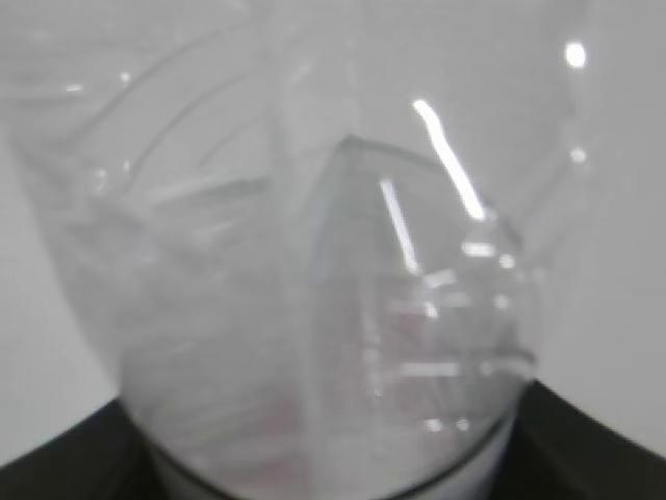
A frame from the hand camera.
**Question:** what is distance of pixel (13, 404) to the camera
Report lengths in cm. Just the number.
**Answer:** 27.7

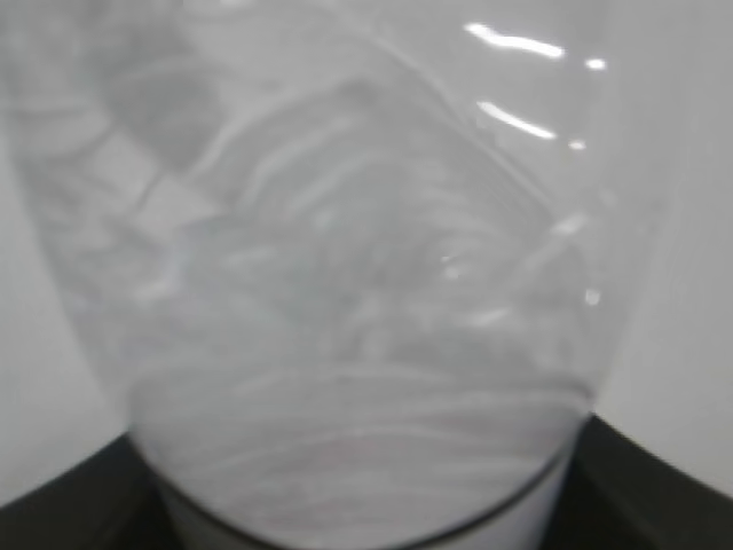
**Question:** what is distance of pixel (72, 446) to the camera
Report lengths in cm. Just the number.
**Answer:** 21.8

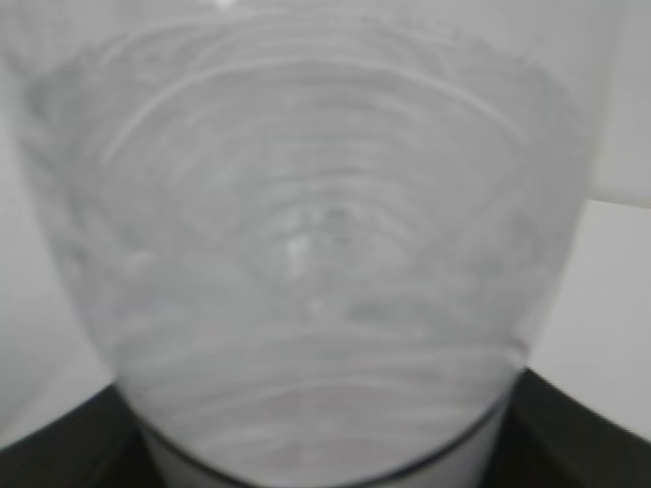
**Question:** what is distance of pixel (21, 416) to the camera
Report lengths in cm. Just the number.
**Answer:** 24.6

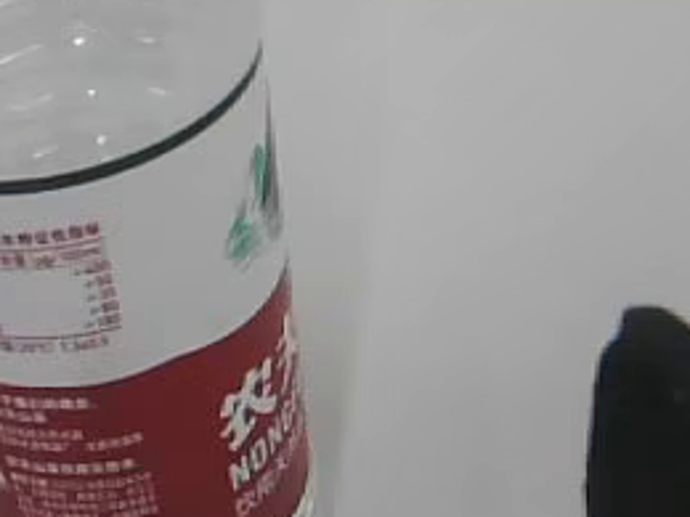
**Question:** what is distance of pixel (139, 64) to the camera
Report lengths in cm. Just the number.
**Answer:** 16.6

